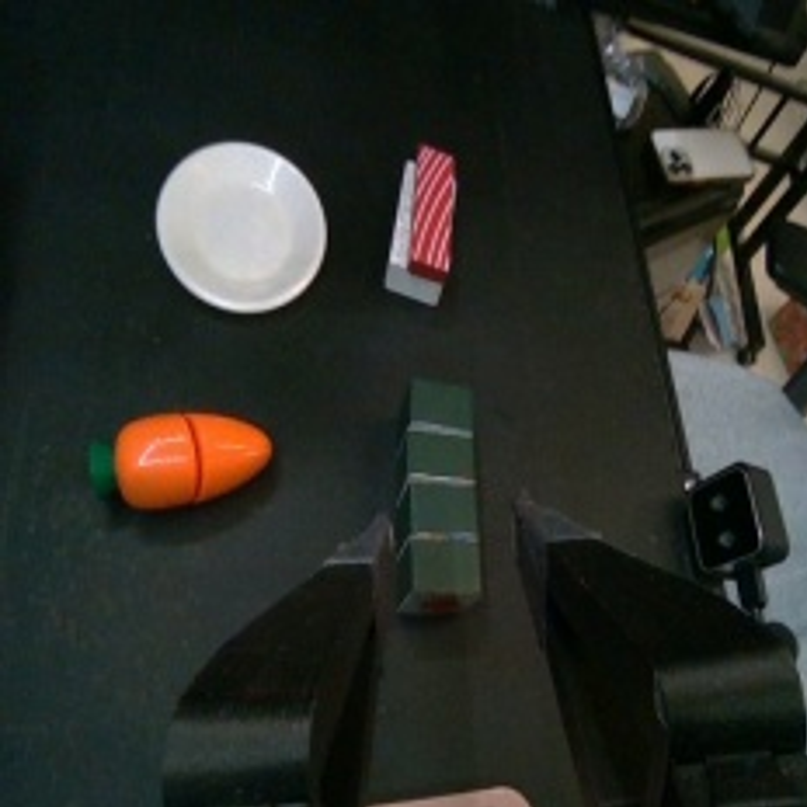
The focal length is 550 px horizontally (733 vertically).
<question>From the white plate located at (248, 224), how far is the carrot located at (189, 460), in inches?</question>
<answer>5.8 inches</answer>
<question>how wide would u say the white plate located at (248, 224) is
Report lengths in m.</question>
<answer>0.103 meters</answer>
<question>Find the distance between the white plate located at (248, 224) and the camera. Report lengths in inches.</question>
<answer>14.3 inches</answer>
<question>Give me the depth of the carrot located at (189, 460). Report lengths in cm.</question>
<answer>27.3 centimeters</answer>
